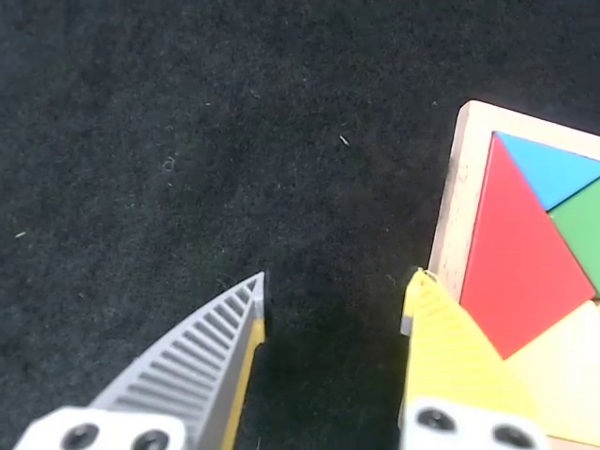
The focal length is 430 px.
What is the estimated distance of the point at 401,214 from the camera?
0.158 m

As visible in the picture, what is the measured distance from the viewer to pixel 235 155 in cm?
15.5

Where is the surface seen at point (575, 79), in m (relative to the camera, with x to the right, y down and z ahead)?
(0.116, -0.057, 0.173)

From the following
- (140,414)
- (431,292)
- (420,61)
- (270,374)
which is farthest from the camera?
(420,61)

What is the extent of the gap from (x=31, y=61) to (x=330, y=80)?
10.8 centimetres

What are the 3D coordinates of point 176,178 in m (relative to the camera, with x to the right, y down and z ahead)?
(-0.040, -0.015, 0.152)

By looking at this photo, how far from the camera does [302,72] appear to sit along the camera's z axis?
16.2 centimetres

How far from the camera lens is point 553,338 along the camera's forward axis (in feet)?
0.493

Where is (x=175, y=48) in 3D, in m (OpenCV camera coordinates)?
(-0.042, -0.063, 0.158)

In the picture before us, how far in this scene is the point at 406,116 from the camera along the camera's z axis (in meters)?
0.164

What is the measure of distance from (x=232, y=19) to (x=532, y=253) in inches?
5.50

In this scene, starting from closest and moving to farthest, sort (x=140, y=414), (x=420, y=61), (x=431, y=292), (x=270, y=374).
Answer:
1. (x=140, y=414)
2. (x=431, y=292)
3. (x=270, y=374)
4. (x=420, y=61)

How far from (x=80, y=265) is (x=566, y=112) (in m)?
0.192

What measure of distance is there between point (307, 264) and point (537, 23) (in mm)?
138

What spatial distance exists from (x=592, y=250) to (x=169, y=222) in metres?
0.152

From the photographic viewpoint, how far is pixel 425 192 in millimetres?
160

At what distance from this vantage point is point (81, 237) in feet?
0.479

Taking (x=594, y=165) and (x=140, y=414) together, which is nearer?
(x=140, y=414)

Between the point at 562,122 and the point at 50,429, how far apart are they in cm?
19.3

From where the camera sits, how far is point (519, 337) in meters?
0.149

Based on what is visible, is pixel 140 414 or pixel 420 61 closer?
pixel 140 414

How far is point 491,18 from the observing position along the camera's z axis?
0.173 meters
